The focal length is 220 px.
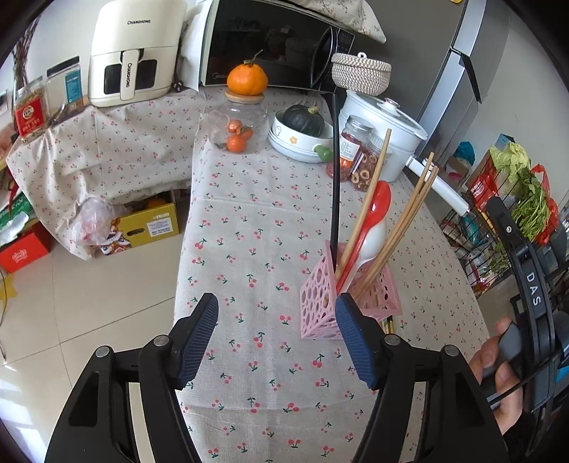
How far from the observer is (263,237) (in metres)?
0.319

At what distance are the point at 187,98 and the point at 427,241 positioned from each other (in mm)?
669

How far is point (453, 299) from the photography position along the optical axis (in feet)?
1.074

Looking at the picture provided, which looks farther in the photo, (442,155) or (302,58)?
(442,155)

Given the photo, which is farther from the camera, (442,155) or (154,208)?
(442,155)

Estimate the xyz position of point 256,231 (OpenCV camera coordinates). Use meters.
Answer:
(-0.032, -0.013, 0.321)

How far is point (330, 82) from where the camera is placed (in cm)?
55.1

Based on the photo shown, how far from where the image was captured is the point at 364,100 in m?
0.417

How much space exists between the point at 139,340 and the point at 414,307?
0.605 m

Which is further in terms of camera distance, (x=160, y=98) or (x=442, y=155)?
(x=442, y=155)

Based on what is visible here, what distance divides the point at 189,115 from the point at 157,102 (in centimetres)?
9.5

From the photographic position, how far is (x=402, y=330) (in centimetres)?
26.9

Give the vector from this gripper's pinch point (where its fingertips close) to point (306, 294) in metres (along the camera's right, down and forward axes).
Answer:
(0.033, 0.030, 0.124)

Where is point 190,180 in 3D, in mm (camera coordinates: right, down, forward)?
(-254, -175, 583)

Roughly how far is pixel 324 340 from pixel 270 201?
0.235 metres

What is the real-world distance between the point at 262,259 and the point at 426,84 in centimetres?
76.9

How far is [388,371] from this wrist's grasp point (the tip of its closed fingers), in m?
0.082

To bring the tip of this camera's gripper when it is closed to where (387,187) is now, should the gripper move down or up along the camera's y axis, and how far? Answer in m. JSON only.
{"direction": "up", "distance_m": 0.085}

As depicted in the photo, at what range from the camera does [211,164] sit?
0.392 m

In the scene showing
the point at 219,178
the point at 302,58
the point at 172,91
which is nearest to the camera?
the point at 219,178

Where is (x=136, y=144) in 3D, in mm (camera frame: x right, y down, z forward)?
(-345, -232, 411)

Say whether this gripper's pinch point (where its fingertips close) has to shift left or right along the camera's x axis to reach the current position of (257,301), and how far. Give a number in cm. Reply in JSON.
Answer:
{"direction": "left", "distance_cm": 2.5}

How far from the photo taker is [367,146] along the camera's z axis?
0.392 m

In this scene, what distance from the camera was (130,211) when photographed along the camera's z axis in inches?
19.59

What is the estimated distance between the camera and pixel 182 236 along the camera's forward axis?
636mm

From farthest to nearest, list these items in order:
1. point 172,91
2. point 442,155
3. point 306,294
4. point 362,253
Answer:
point 442,155 → point 172,91 → point 306,294 → point 362,253

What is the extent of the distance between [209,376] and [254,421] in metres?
0.067
